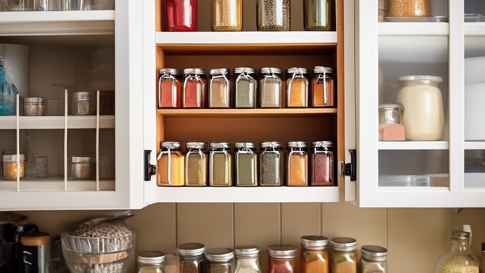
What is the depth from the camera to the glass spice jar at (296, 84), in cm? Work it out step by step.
Opposite edges: (297, 67), (297, 107)
Real size parallel to the image plane ≈ 12.2 cm
Apparent size = 107 - 67 = 40 px
Focal length ≈ 450 px
Depth = focal length × real size / apparent size = 450 × 12.2 / 40 = 137.2 cm
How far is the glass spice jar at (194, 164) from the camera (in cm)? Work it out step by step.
Opposite edges: (196, 141), (196, 186)
Real size parallel to the image plane ≈ 13.5 cm
Apparent size = 186 - 141 = 45 px
Depth = focal length × real size / apparent size = 450 × 13.5 / 45 = 135.0 cm
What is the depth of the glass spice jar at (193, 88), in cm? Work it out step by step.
Opposite edges: (194, 67), (194, 108)
Real size parallel to the image plane ≈ 12.2 cm
Apparent size = 108 - 67 = 41 px
Depth = focal length × real size / apparent size = 450 × 12.2 / 41 = 133.9 cm
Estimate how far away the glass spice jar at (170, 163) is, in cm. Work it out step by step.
Opposite edges: (170, 141), (170, 186)
Real size parallel to the image plane ≈ 13.4 cm
Apparent size = 186 - 141 = 45 px
Depth = focal length × real size / apparent size = 450 × 13.4 / 45 = 134.0 cm
